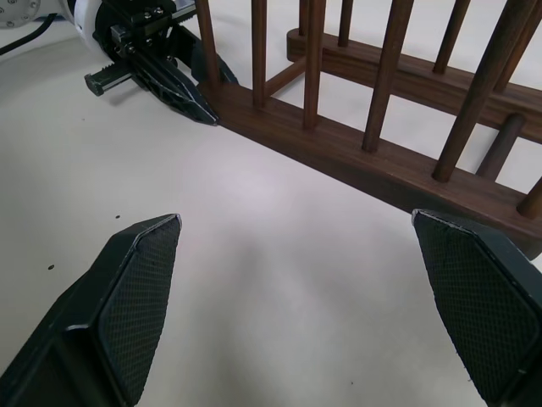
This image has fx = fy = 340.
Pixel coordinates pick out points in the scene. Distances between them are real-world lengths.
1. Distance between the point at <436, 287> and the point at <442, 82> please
about 8.3 inches
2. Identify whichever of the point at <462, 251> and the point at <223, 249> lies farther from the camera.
the point at <223, 249>
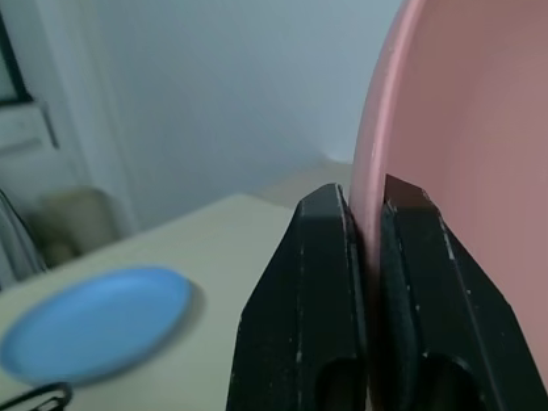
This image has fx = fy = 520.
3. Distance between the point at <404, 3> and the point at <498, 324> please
about 2.2 inches
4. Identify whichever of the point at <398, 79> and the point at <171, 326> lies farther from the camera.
the point at <171, 326>
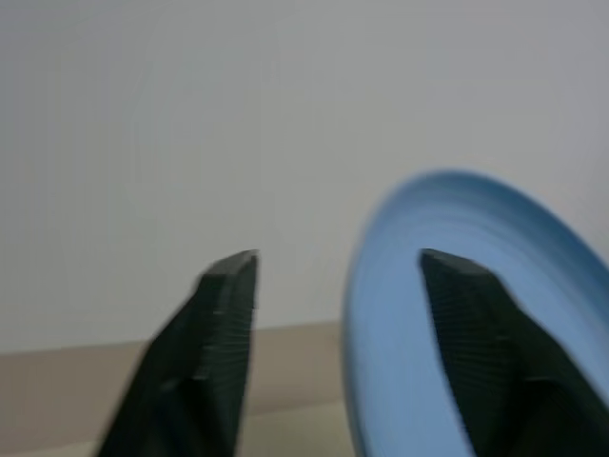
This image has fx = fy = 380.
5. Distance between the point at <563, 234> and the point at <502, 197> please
about 1.7 inches
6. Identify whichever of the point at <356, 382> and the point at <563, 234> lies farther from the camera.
the point at <563, 234>
